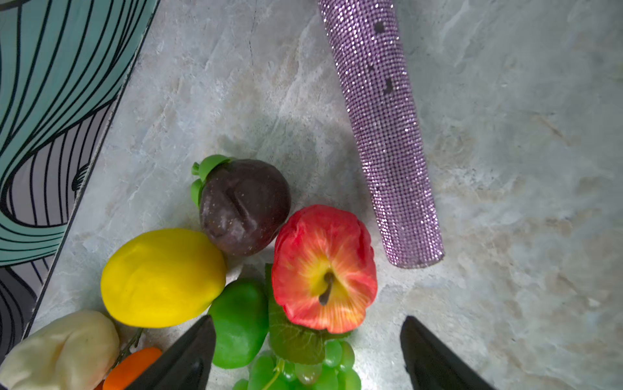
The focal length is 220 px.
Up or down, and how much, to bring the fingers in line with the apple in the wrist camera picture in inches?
up by 0.2 inches
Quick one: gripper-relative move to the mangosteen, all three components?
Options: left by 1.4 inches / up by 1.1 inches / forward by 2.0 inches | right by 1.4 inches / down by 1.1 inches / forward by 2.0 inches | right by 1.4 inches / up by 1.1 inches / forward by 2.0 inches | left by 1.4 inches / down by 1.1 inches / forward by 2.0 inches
left by 1.4 inches / up by 1.1 inches / forward by 2.0 inches
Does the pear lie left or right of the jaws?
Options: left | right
left
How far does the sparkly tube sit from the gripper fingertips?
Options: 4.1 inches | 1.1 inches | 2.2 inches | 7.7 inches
4.1 inches
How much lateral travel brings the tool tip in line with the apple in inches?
right by 0.4 inches
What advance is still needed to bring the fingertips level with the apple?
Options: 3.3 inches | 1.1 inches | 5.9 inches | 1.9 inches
1.1 inches
